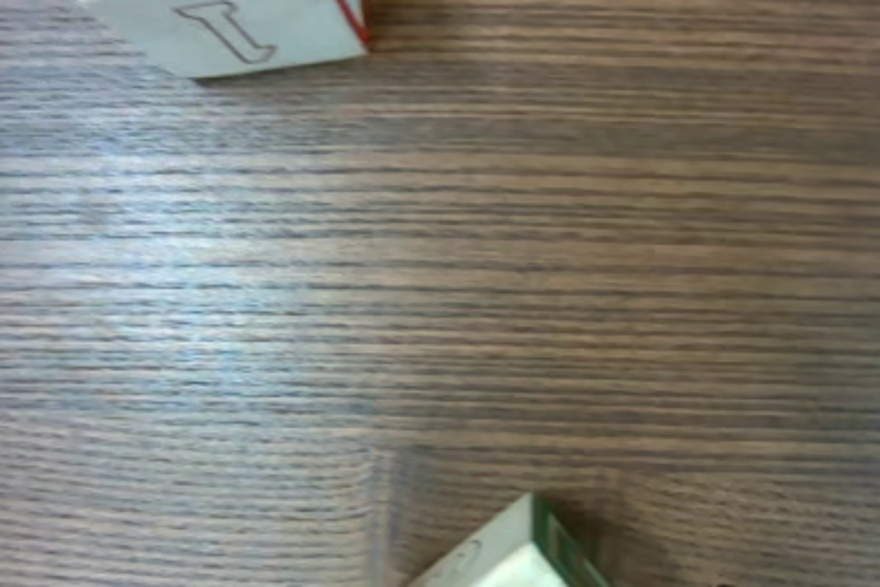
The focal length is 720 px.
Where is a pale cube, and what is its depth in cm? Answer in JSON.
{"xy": [217, 25], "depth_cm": 9.8}
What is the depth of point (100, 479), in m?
0.12
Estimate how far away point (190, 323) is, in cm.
11.9
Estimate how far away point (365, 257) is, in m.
0.12
